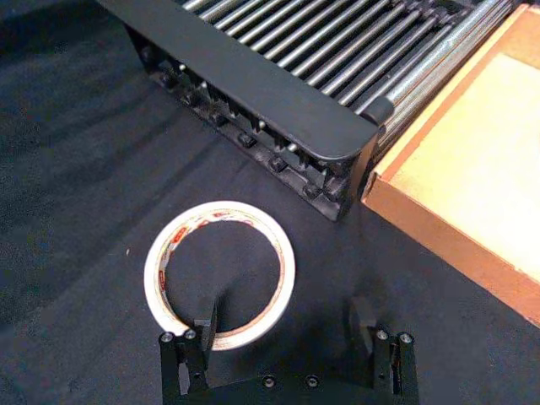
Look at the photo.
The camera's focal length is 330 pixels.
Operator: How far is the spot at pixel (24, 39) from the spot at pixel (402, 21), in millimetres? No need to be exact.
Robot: Roughly 375 millimeters
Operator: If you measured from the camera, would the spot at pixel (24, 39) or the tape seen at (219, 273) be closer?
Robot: The tape seen at (219, 273)
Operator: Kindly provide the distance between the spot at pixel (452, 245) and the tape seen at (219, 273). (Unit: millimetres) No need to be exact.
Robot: Roughly 140 millimeters
